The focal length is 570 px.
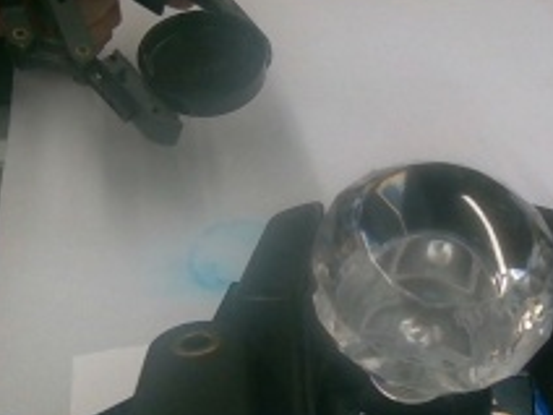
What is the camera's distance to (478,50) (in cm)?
40.6

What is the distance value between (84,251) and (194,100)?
0.293 ft

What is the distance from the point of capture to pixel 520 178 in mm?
309

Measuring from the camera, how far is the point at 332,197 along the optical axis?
29.8 cm

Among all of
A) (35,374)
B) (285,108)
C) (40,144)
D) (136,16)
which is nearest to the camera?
(35,374)

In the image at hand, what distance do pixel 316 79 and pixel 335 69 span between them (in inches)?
0.75

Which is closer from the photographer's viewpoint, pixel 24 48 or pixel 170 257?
pixel 24 48

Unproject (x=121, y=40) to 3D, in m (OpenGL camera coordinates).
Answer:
(-0.100, 0.110, -0.404)

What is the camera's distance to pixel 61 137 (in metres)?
0.330

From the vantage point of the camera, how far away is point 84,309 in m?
0.252

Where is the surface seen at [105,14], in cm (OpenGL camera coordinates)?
(-8.4, 9.7, -31.0)

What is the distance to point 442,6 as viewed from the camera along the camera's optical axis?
449 millimetres

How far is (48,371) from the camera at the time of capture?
23.1 cm

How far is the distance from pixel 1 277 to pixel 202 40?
133 millimetres

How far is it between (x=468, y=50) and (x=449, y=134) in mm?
104

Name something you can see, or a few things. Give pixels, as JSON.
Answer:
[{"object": "clear faceted-knob stamp", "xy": [436, 275]}]

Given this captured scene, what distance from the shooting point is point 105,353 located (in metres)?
0.236

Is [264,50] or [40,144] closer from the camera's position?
[264,50]
